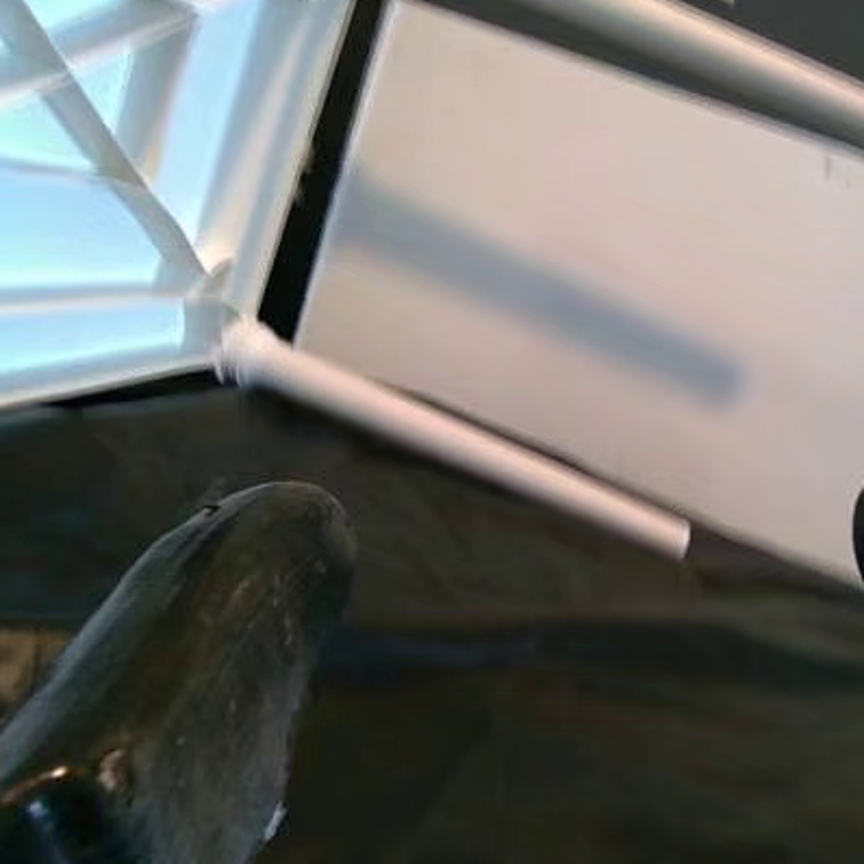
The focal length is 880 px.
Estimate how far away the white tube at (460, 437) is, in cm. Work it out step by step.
True size: about 37.4 cm
Edge pixels: (222, 343), (688, 528)
Size in pixels = sqrt((688 - 222)^2 + (528 - 343)^2) = 501 px
Distance = focal length * true size / size in pixels = 880 * 37.4 / 501 = 65.7 cm
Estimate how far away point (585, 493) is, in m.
0.646
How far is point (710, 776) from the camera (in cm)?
37.7
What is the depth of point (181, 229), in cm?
54.6
